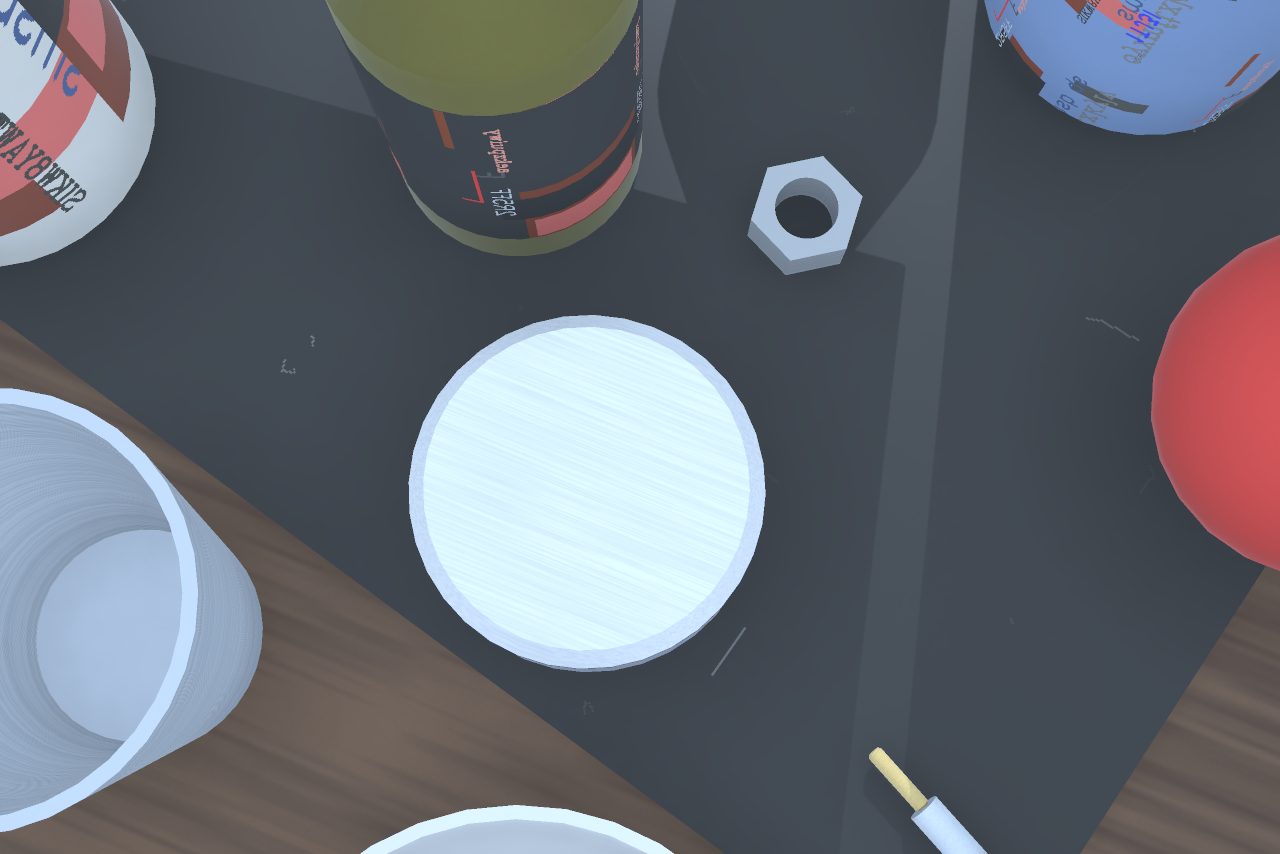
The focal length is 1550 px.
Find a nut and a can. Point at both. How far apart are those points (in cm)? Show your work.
Nut: pixel (818, 187), depth ≈ 40.6 cm
Can: pixel (587, 492), depth ≈ 36.4 cm
Offset in the image plane ≈ 9.8 cm
Depth offset = 40.6 − 36.4 = 4.2 cm
Total distance = √(offset in the image plane² + depth offset²) = √(9.8² + 4.2²) = 10.7 cm
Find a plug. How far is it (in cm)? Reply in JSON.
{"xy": [928, 811], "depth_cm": 37.7}
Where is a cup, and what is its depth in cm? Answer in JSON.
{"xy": [105, 611], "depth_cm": 39.2}
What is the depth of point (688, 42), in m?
0.422
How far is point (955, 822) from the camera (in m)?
0.378
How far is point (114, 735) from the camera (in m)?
0.387
